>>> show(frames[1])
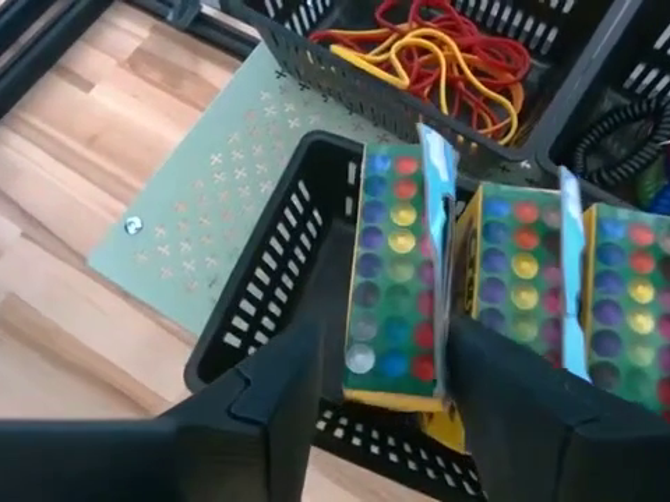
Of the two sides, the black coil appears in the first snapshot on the right.
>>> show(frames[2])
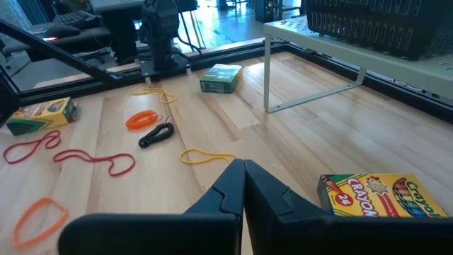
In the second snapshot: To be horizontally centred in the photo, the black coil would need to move right.
